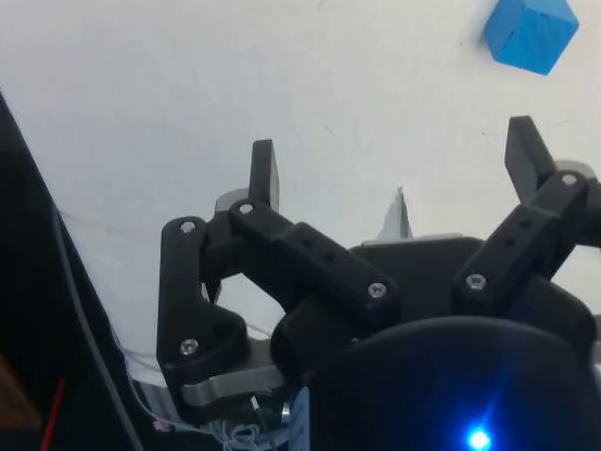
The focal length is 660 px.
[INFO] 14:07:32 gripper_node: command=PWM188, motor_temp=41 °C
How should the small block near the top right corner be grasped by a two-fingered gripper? By two opposite sides, gently
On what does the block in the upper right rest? The block rests on a white surface.
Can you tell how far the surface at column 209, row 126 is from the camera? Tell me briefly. Close to 649 mm.
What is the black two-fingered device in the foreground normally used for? Gripping and moving objects
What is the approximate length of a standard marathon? A standard marathon is approximately 42.2 kilometres long.
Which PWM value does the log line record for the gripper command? The log line records a gripper command of PWM188.
